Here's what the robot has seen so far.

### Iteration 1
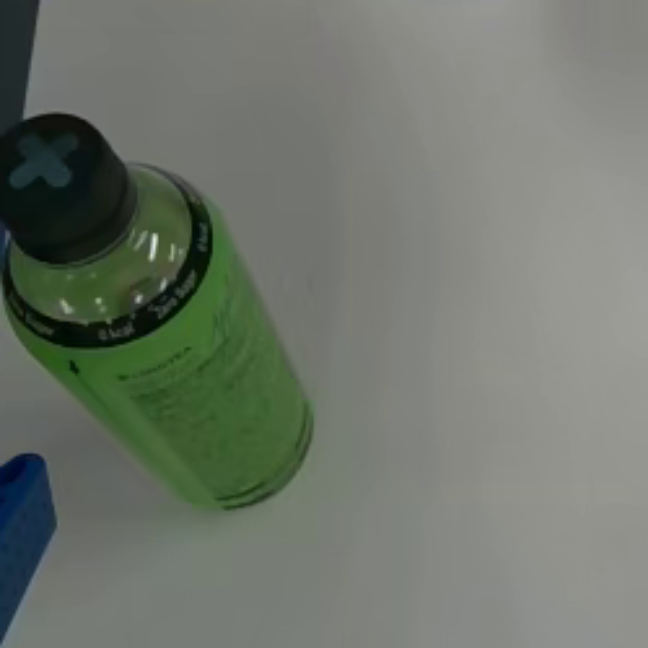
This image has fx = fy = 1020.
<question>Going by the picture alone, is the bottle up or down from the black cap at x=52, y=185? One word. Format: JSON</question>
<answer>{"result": "down"}</answer>
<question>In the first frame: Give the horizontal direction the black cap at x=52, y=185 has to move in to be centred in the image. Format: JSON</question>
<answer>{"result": "right"}</answer>

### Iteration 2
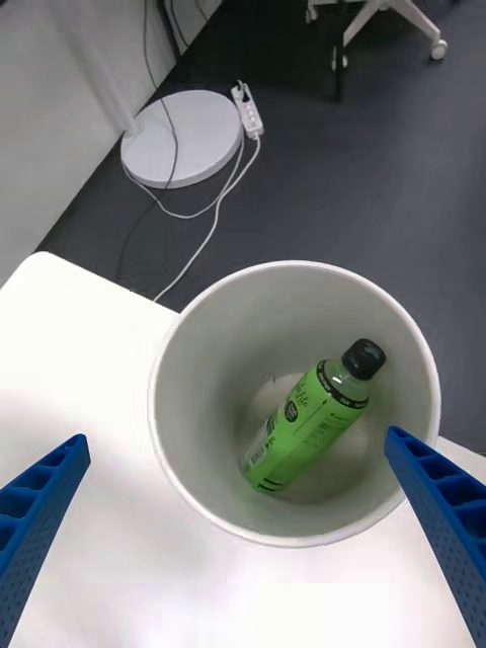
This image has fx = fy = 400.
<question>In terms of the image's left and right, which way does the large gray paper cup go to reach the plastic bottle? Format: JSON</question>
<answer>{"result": "right"}</answer>
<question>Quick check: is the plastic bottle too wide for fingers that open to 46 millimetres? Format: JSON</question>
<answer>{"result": true}</answer>
